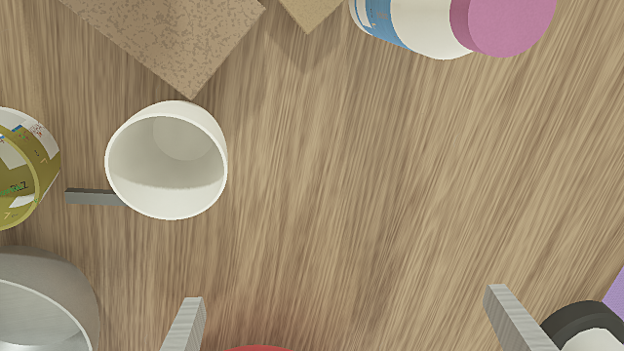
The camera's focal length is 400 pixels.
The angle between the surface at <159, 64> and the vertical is 90°.
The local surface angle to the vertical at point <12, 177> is 90°.
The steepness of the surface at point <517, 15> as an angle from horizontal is 0°.
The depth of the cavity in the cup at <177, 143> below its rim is 0.059 m.
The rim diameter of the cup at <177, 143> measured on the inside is 0.059 m.
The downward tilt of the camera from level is 64°.
